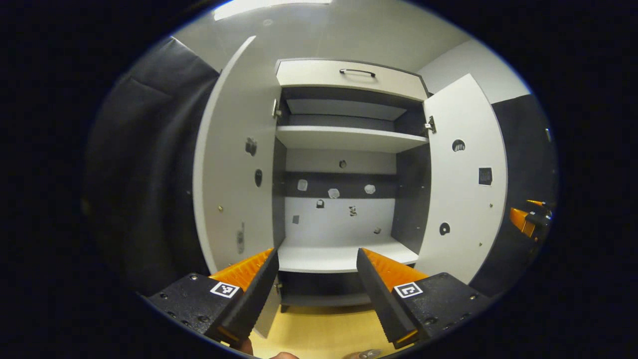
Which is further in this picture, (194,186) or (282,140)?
(282,140)

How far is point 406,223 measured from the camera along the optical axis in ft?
1.674

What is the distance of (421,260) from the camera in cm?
35.0

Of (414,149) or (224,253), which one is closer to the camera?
(224,253)

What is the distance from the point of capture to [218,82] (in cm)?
12.9

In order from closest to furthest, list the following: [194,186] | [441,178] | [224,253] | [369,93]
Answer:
[194,186]
[224,253]
[441,178]
[369,93]

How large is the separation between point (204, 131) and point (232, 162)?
7.4cm

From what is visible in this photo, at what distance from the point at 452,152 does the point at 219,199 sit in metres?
0.489

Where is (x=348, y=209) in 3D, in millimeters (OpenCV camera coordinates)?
(122, 126, 631)

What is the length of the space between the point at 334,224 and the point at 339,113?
526mm

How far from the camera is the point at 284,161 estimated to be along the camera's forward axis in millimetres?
599

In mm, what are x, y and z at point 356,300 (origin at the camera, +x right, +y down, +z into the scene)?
(131, 457, 386)

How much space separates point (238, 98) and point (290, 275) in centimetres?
66.4

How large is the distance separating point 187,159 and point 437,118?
89.7 centimetres

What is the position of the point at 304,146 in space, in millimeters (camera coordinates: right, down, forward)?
(-51, -154, 590)

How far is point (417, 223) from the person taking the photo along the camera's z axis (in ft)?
1.429

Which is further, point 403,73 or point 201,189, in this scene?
point 403,73

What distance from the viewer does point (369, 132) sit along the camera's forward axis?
40.5cm

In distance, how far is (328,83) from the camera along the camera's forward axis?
1.267 ft

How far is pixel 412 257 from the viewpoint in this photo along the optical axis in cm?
39.7

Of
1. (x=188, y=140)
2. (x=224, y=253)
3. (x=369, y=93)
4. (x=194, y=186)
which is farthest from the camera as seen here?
(x=188, y=140)

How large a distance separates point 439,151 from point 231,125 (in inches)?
19.15

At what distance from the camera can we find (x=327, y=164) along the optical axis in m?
0.635
